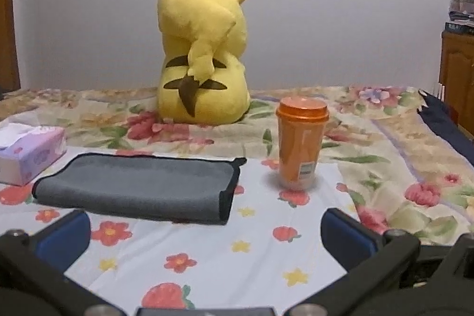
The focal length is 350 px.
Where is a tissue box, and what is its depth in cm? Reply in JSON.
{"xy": [15, 164], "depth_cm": 51.8}
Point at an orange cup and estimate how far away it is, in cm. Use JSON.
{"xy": [304, 117], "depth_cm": 48.9}
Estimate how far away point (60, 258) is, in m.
0.10
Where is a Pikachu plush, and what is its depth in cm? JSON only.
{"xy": [201, 21], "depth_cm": 78.3}
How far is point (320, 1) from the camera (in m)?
1.67
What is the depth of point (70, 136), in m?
0.83
